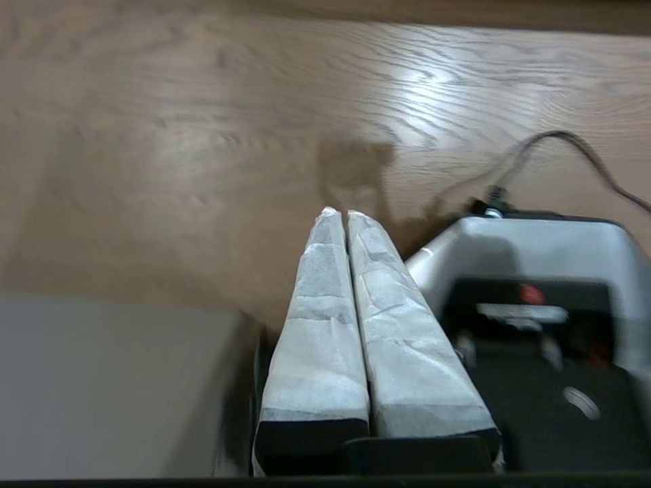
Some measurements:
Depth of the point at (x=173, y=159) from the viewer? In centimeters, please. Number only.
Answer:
93.6
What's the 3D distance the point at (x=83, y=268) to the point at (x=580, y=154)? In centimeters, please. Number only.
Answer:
111.3
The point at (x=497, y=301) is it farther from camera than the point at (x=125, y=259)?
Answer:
no
